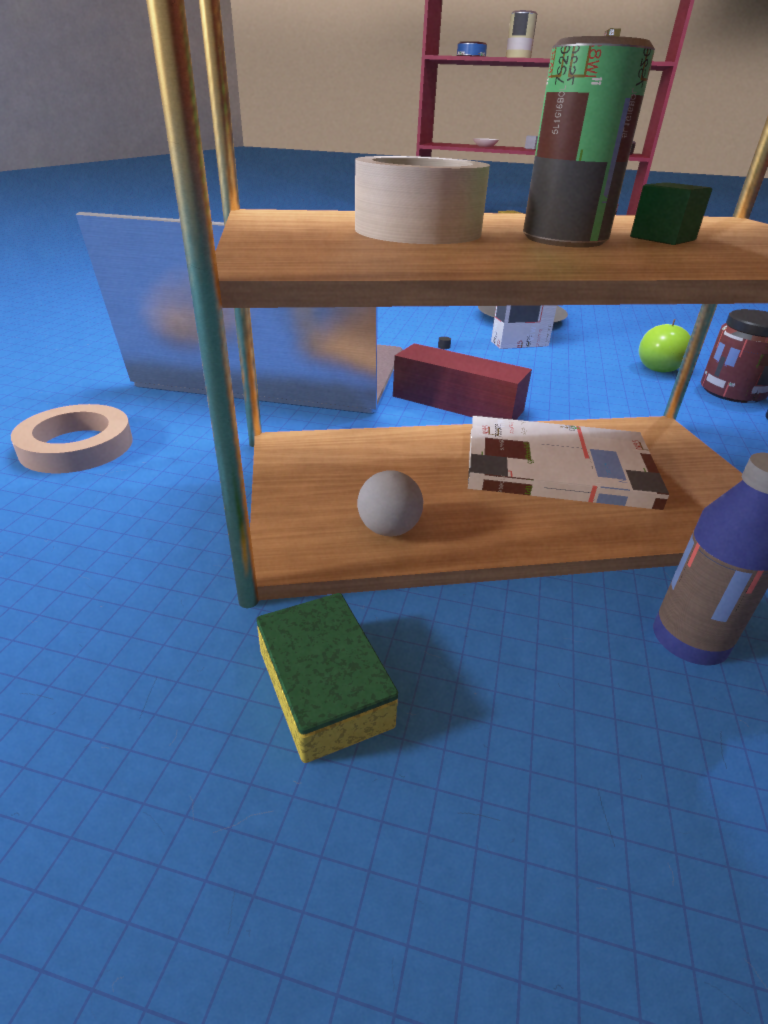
**Question:** the depth at the block at pixel (460, 382)?
**Answer:** 72 centimeters

**Question:** the depth at pixel (761, 872)?
**Answer:** 30 centimeters

**Question:** the depth at the can at pixel (585, 138)?
**Answer:** 39 centimeters

**Question:** the depth at pixel (404, 289)?
**Answer:** 33 centimeters

**Question:** the depth at pixel (235, 797)?
**Answer:** 32 centimeters

**Question:** the depth at pixel (278, 625)?
**Answer:** 38 centimeters

**Question:** How far is pixel (67, 570) from me, looking through this camera?
**Answer:** 47 centimeters

